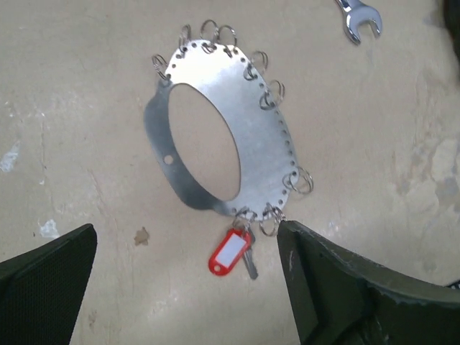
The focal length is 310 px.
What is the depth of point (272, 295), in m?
0.283
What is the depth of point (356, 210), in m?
0.290
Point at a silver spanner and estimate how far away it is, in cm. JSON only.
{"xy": [371, 17], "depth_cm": 28.9}
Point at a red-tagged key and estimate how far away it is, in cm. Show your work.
Location: (227, 254)
Edges: (214, 274), (244, 231)
Size in the image = √((244 − 214)² + (274 − 231)²) = 52 px
True size ≈ 4.7 cm
Distance from the camera = focal length × true size ÷ size in the image = 310 × 4.7 ÷ 52 = 28.0 cm
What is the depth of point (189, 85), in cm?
27.9
